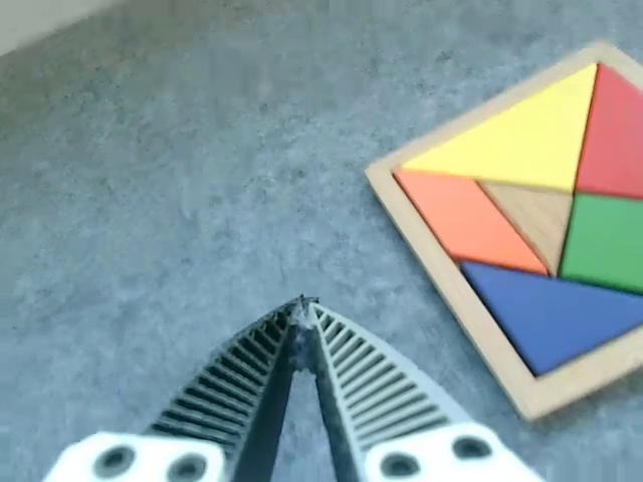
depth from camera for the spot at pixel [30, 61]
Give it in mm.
About 356 millimeters from the camera.
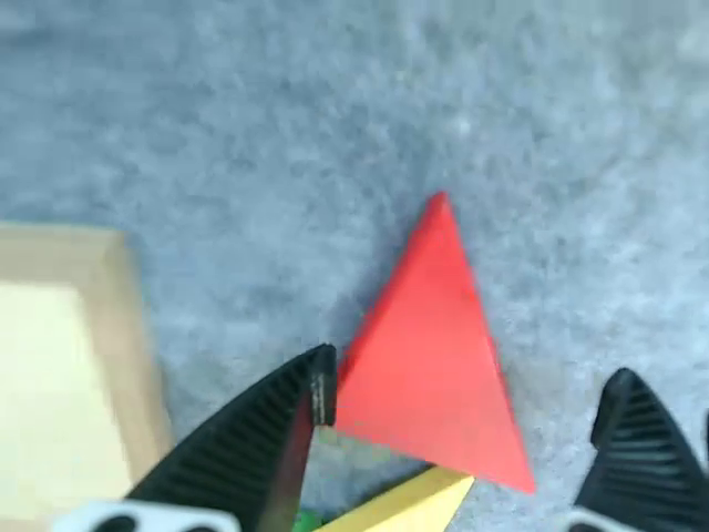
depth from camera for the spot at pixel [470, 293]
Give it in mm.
About 109 millimeters from the camera.
